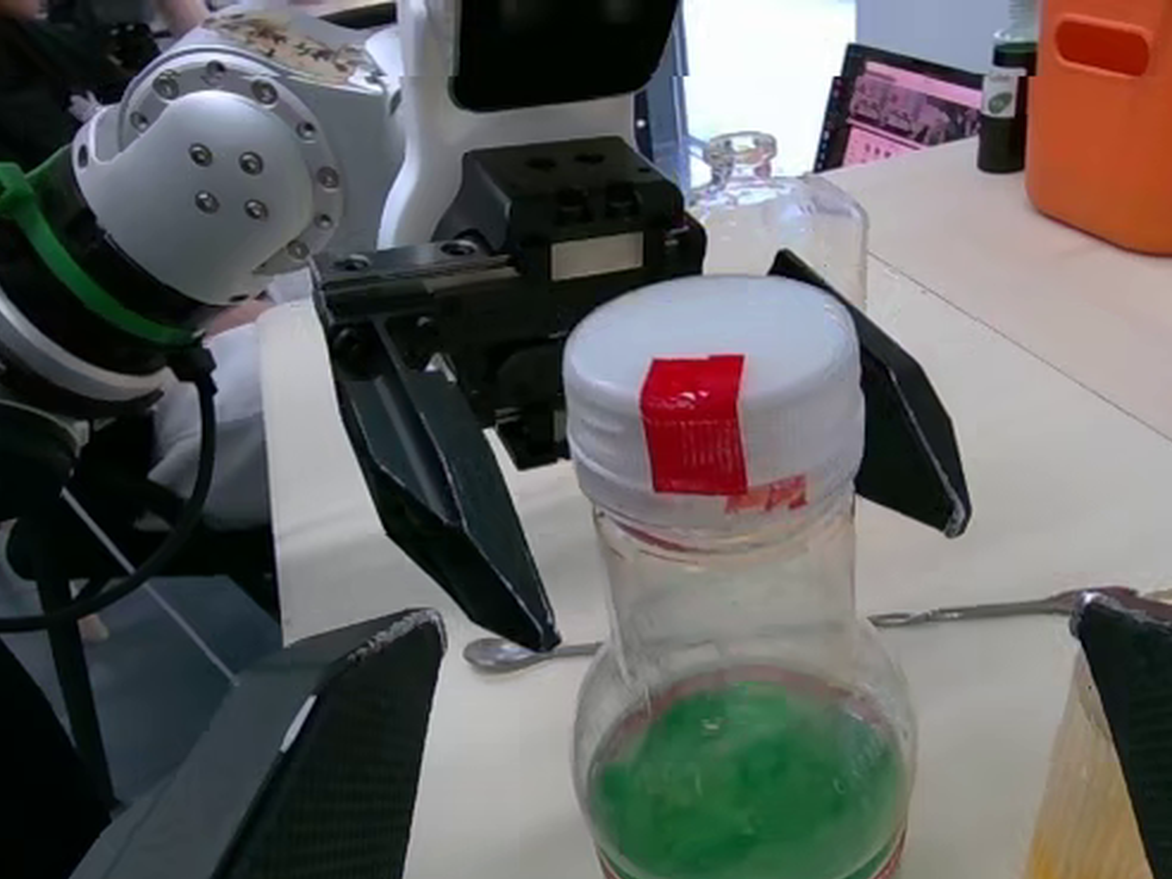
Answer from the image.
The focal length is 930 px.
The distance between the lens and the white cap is four inches.
